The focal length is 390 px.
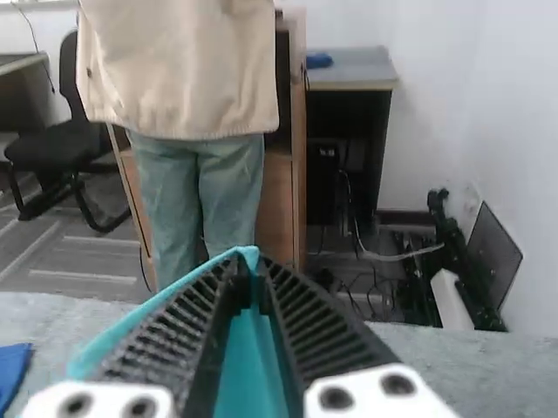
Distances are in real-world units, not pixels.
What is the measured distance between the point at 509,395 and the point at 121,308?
1.337 ft

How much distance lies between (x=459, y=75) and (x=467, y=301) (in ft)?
2.697

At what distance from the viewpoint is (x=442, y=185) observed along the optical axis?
169.8 cm

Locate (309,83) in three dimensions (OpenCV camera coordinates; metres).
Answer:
(0.119, -0.403, 1.322)

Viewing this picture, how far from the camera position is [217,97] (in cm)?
79.4

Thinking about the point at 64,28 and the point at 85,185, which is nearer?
the point at 64,28

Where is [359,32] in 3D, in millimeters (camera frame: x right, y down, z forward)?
(318, -640, 1484)

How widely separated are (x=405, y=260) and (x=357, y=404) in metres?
1.570

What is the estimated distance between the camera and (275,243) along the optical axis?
1237 mm

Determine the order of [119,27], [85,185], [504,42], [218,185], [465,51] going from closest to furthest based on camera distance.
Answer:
1. [119,27]
2. [218,185]
3. [504,42]
4. [465,51]
5. [85,185]

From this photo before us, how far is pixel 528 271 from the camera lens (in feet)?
3.300

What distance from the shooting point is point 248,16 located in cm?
76.9

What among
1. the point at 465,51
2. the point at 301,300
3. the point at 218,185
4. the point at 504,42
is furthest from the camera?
the point at 465,51

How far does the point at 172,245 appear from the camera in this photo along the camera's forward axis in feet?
3.323

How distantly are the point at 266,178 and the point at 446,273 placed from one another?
68.0cm

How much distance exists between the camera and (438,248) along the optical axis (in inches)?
57.12

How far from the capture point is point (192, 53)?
744 mm

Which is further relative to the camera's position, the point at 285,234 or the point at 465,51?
the point at 465,51

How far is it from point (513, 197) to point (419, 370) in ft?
3.020

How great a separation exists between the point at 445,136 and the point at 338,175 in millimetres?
449

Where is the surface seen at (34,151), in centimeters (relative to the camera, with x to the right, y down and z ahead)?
(-103.3, -22.4, 171.2)

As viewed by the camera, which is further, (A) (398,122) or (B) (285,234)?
(A) (398,122)

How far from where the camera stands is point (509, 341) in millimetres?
410
